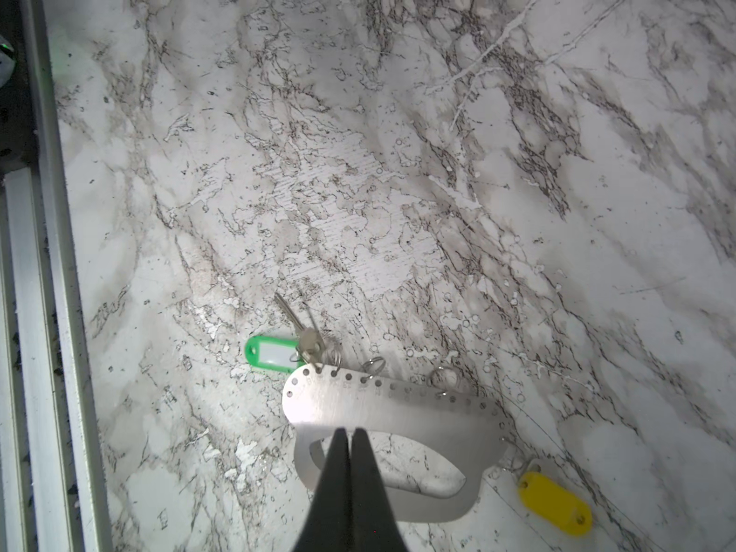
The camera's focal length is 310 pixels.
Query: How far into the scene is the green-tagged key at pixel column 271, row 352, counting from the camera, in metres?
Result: Around 0.222 metres.
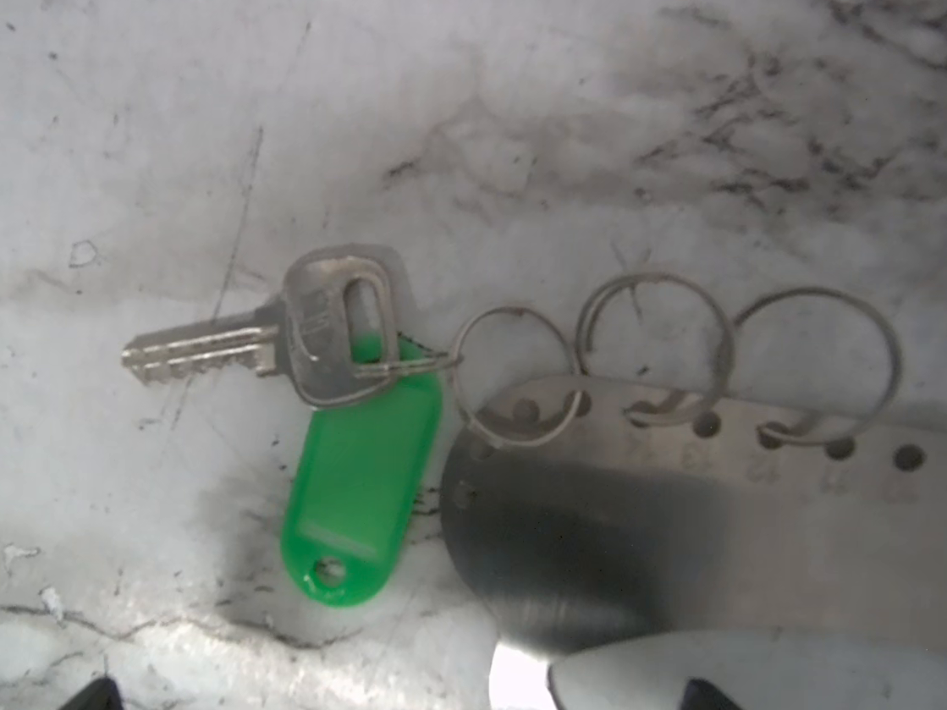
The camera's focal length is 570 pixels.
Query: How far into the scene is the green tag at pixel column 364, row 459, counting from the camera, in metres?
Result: Around 0.104 metres.
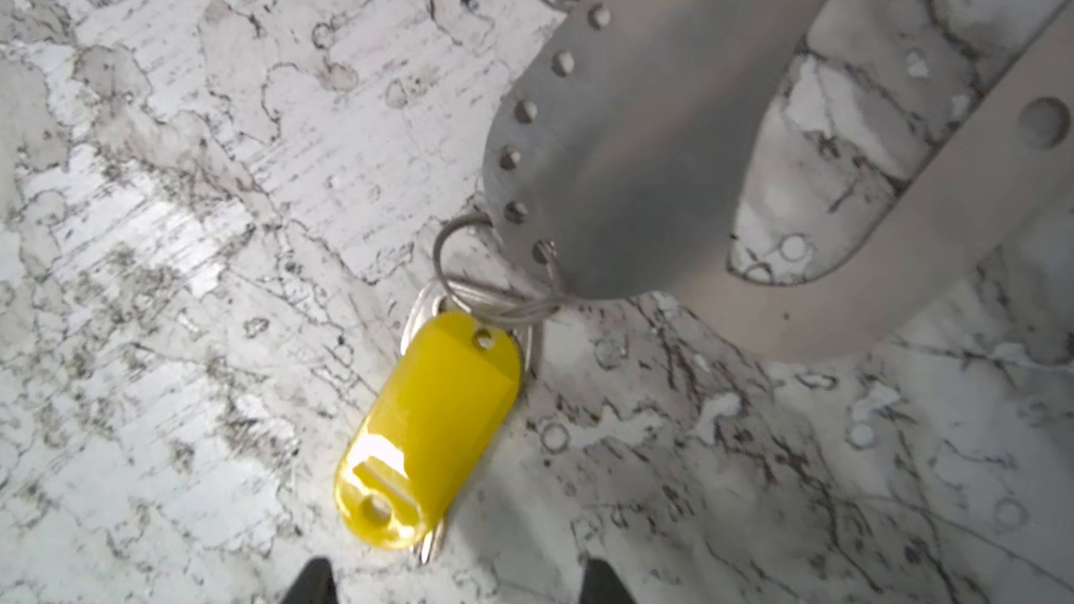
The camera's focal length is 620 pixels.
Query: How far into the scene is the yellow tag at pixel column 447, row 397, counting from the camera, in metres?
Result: Around 0.115 metres.
